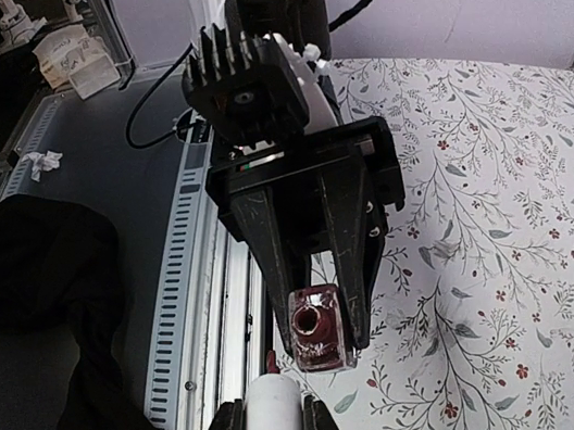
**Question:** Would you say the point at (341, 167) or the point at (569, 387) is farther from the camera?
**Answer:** point at (569, 387)

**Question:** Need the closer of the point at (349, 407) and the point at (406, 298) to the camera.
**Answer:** point at (349, 407)

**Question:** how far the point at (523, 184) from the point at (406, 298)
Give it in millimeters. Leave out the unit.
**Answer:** 260

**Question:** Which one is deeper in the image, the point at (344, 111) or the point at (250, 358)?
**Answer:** point at (344, 111)

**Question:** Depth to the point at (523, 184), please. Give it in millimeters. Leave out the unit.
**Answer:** 461

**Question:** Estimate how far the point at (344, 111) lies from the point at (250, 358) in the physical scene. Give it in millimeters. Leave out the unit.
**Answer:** 392

